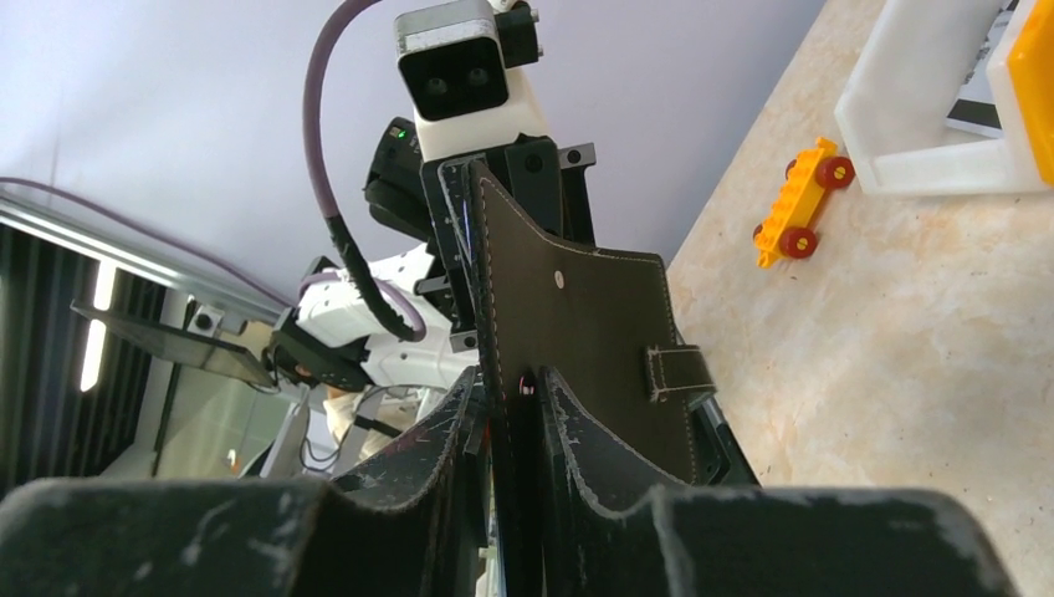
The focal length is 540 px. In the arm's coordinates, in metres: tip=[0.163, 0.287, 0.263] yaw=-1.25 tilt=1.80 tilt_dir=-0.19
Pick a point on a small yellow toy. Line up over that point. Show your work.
Small yellow toy: pixel (822, 173)
Going straight down, the gripper lands: below the picture
Error right in the picture ≈ 0.140 m
Error up in the picture ≈ 0.318 m
Picture right, in the arm's axes = (cos(yaw), sin(yaw)) = (cos(-1.25), sin(-1.25)) = (0.315, -0.949)
Picture up, in the arm's axes = (-sin(yaw), cos(yaw)) = (0.949, 0.315)
Move = error right × picture right + error up × picture up = 0.140 × (0.315, -0.949) + 0.318 × (0.949, 0.315) = (0.346, -0.033) m
Target = tip + move = (0.163, 0.287) + (0.346, -0.033) = (0.509, 0.254) m
Length of the move = √(0.346² + (-0.033)²) = 0.348 m
Already lined up (within 0.02 m)? 0.348 ≥ 0.02, so no
